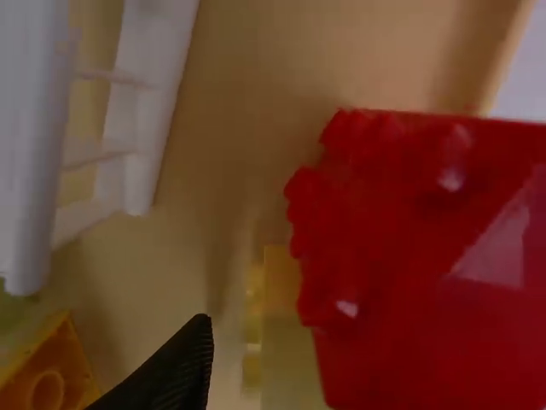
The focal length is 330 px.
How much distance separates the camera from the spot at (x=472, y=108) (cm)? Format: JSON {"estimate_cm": 8.3}
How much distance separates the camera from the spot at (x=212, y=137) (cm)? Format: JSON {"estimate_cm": 8.5}
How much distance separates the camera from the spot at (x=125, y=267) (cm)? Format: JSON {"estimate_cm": 9.7}
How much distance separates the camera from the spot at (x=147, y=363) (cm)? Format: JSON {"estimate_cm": 6.5}
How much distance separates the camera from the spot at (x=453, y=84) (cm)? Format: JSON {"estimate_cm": 8.2}
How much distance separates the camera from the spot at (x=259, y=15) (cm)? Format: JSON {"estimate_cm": 7.7}
